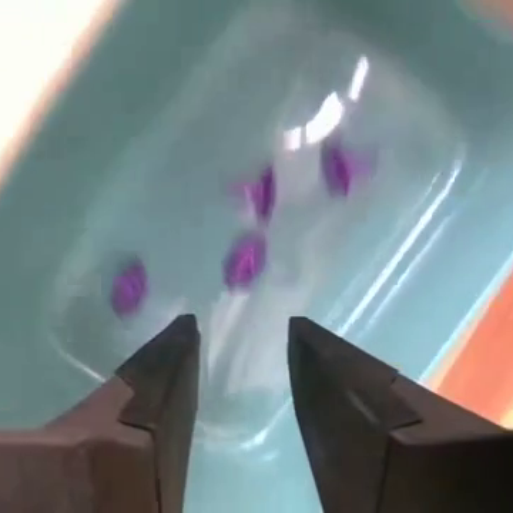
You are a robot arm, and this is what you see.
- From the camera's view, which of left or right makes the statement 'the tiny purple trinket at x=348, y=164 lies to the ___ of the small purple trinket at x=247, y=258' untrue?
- left
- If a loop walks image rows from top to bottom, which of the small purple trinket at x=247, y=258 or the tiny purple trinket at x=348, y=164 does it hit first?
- the tiny purple trinket
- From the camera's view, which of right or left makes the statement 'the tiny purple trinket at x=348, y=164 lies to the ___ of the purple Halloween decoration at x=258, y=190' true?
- right
